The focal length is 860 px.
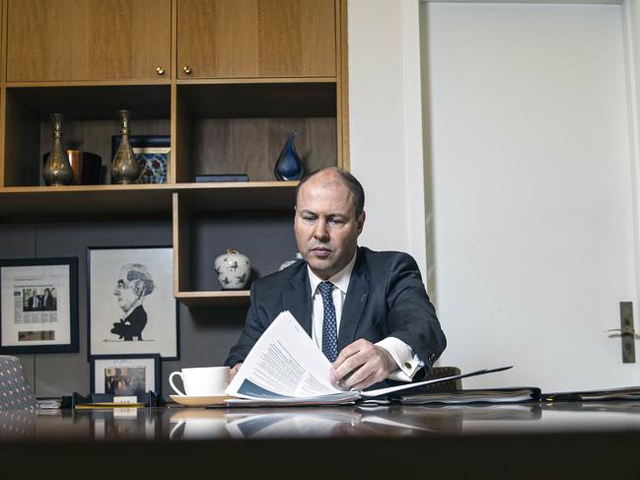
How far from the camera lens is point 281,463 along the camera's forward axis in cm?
23

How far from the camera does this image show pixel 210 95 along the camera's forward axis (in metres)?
3.25

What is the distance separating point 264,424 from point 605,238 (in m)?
3.23

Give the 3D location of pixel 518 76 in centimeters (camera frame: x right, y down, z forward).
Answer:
(79, -65, 343)

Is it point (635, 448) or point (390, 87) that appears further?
point (390, 87)

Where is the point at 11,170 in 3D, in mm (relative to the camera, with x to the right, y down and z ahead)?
(-1140, -259, 3168)

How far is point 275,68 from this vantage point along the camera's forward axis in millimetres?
3135

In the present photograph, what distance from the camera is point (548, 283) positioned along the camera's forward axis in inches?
132

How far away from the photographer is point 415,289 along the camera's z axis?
239cm

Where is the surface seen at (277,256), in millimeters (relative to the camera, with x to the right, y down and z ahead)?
(-170, 67, 3432)

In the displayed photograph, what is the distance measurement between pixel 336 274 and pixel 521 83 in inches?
54.4

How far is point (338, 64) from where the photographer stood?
3164 mm

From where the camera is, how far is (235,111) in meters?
3.46

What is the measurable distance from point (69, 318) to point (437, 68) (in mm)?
1782

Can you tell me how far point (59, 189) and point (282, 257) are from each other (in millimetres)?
901

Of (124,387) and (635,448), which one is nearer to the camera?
(635,448)

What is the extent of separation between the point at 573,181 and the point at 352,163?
36.1 inches

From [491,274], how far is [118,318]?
1.49 m

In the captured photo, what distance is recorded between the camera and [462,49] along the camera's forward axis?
345 cm

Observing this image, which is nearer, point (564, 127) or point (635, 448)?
point (635, 448)

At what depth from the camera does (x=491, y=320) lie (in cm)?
333
